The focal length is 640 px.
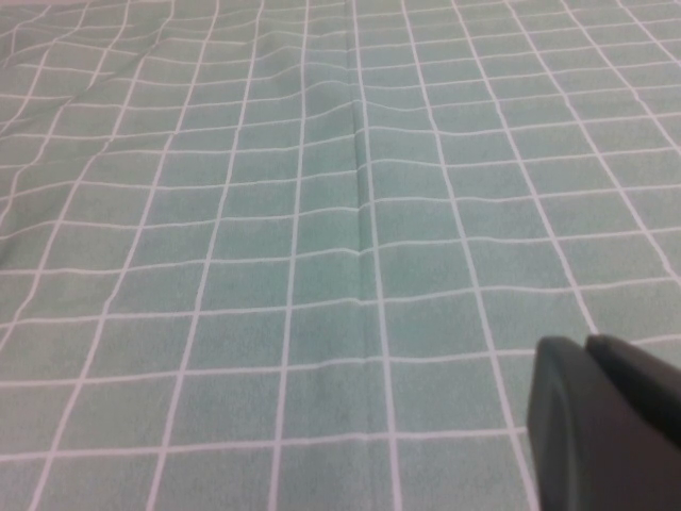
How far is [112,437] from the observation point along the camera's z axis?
275mm

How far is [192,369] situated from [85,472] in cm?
6.1

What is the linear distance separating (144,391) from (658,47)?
44.2cm

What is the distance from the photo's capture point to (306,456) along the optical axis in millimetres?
254

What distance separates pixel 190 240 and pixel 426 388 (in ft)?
0.570

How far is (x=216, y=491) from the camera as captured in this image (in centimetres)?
24.7

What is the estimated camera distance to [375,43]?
21.31 inches

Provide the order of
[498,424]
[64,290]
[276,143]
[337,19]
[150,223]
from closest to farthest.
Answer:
[498,424]
[64,290]
[150,223]
[276,143]
[337,19]

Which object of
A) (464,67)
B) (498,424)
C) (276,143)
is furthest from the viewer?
(464,67)

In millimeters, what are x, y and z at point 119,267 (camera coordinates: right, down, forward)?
(-119, 3, 361)

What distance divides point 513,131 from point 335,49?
0.185 meters

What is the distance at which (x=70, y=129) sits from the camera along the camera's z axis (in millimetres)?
481

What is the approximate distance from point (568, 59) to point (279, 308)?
0.317 meters

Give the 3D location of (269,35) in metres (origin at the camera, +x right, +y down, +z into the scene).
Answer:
(-0.055, -0.201, 0.571)

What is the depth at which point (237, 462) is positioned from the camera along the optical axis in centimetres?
25.5

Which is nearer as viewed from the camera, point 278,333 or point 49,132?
point 278,333

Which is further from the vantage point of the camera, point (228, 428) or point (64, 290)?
point (64, 290)

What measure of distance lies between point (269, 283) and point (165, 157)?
158 mm

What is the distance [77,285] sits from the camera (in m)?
0.353

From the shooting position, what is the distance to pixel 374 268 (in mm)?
334

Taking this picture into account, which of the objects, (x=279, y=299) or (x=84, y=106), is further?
(x=84, y=106)

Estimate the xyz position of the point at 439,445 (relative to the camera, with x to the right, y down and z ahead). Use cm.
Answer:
(4.2, 7.0, 24.8)

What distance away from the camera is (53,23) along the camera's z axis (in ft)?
2.076
